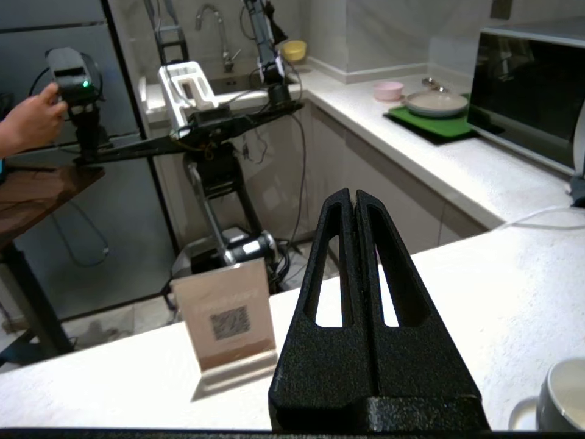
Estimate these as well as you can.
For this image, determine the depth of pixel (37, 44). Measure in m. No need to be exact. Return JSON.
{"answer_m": 1.4}
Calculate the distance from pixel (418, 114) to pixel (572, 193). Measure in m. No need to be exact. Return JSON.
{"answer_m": 0.6}
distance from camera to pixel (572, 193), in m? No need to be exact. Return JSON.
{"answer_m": 0.8}
